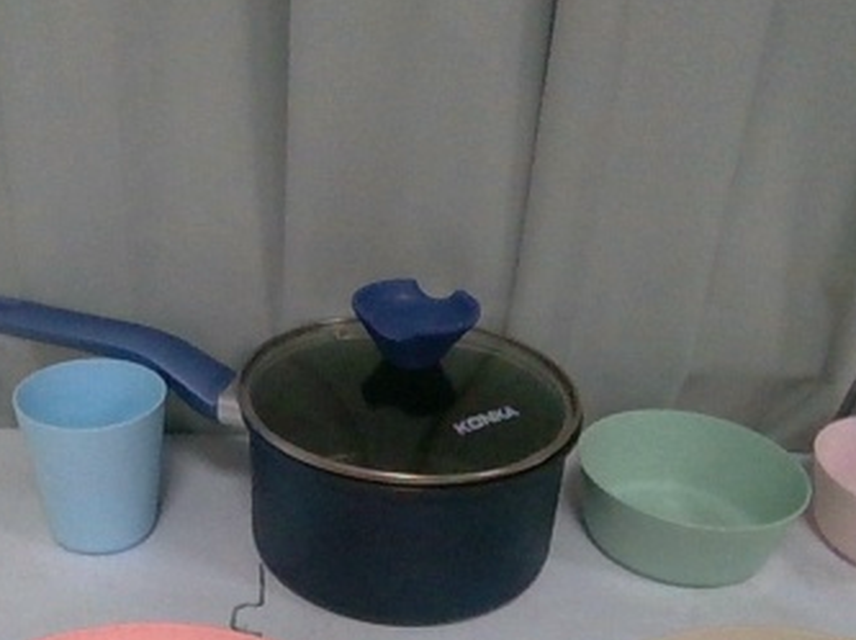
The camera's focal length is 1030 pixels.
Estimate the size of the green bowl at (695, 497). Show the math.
True size ≈ 11.4 cm
Edge pixels: (584, 497), (808, 497)
Size in pixels = 808 - 584 = 224 px
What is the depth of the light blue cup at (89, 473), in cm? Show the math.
True size ≈ 10.1 cm
Edge pixels: (89, 361), (89, 551)
Size in pixels = 551 - 361 = 190 px
Distance = focal length · true size / size in pixels = 1030 · 10.1 / 190 = 54.8 cm
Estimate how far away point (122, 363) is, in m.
0.55
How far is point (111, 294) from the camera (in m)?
0.57
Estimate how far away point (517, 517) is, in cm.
47.6
